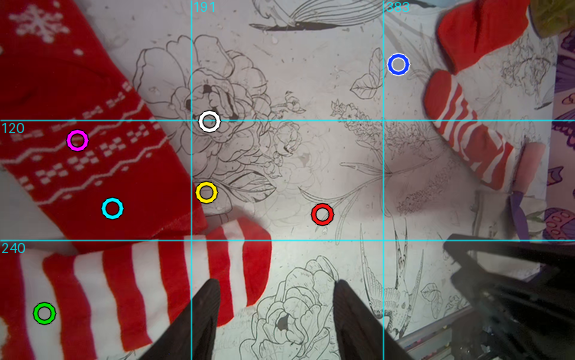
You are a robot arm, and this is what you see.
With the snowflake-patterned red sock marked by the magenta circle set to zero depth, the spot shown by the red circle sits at 0.085 m.
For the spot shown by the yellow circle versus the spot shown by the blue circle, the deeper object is the spot shown by the blue circle.
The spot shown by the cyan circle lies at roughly 0.135 m from the camera.
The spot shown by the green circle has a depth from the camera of 0.130 m.
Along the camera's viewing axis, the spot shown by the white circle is 0.163 m out.
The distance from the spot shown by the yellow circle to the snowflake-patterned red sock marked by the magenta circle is 0.085 m.
